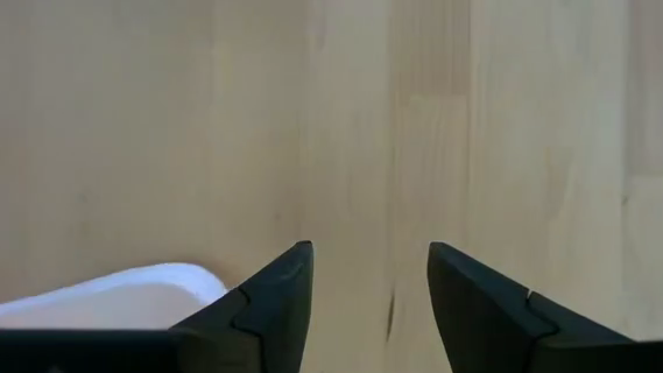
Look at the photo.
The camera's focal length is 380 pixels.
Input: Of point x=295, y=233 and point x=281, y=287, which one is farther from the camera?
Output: point x=295, y=233
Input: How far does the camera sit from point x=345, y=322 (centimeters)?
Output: 19.9 cm
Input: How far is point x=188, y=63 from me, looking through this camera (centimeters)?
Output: 20.0 cm
